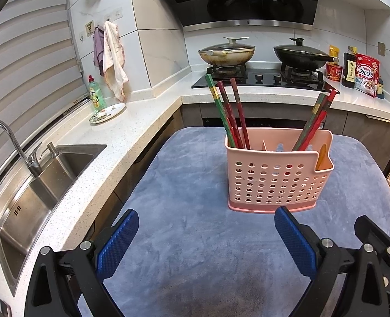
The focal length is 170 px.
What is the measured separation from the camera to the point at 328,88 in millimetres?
604

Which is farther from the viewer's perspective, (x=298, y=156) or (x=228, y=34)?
(x=228, y=34)

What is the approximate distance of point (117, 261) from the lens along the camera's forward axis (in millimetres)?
74

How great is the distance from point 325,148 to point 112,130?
64.6 cm

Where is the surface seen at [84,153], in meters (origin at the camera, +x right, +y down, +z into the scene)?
(-0.390, -0.019, 0.505)

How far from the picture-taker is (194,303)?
187mm

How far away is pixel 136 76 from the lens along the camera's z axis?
0.72 m

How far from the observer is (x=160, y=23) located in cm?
71.2

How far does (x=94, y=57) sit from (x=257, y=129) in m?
0.84

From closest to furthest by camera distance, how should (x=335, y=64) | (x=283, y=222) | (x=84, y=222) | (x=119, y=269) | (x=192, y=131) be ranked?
1. (x=283, y=222)
2. (x=119, y=269)
3. (x=84, y=222)
4. (x=192, y=131)
5. (x=335, y=64)

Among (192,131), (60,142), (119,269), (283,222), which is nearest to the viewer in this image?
(283,222)

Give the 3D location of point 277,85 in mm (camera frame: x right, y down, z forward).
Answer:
(376, -340, 664)

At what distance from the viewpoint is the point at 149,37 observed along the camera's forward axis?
65.6cm

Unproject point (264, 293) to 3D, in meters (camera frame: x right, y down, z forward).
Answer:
(0.101, 0.205, 0.179)

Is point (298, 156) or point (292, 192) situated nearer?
point (298, 156)

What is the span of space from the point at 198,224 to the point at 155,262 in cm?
11.0

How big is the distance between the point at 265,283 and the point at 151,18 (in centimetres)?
106.8

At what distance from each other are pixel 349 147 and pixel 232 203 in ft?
1.45

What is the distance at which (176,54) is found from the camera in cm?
94.7

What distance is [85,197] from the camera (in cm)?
32.3

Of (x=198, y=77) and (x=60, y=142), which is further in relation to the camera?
(x=198, y=77)

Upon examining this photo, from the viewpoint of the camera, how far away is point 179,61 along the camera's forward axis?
39.44 inches

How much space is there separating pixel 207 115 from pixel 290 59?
52.8cm
